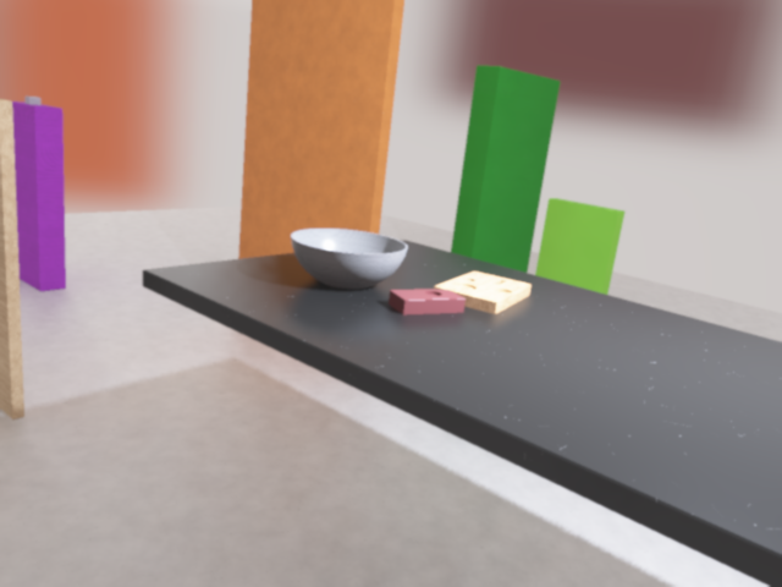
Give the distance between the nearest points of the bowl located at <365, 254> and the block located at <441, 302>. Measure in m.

0.043

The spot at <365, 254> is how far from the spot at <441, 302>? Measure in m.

0.138

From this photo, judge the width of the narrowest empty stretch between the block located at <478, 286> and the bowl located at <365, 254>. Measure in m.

0.068

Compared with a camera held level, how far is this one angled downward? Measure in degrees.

15

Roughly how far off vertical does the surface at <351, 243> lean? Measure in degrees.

23

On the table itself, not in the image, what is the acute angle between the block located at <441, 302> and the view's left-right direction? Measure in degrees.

26

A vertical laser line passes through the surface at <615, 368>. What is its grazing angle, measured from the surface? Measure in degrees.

90

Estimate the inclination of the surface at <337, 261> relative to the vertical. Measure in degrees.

17

